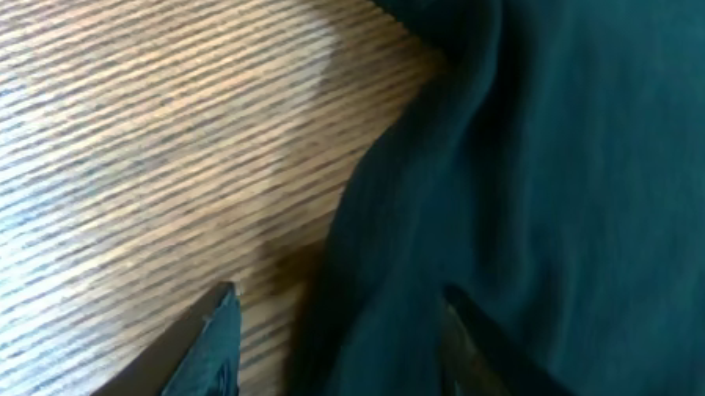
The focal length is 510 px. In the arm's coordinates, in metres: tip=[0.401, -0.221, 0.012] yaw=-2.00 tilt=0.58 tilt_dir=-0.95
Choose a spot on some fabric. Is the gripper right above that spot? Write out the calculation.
Fabric: at (600, 179)
Going straight down, the gripper lands at: (306, 276)
Gap right in the picture ≈ 0.086 m
Gap up in the picture ≈ 0.022 m
Picture right, in the arm's axes = (cos(yaw), sin(yaw)) = (cos(-2.00), sin(-2.00)) = (-0.416, -0.909)
Picture up, in the arm's axes = (-sin(yaw), cos(yaw)) = (0.909, -0.416)
Move = gap right × picture right + gap up × picture up = 0.086 × (-0.416, -0.909) + 0.022 × (0.909, -0.416) = (-0.016, -0.087) m
Goal = tip + move = (0.401, -0.221) + (-0.016, -0.087) = (0.385, -0.308) m
Length of the move = √((-0.016)² + (-0.087)²) = 0.088 m
Lined up (within 0.02 m)? 0.088 ≥ 0.02, so no
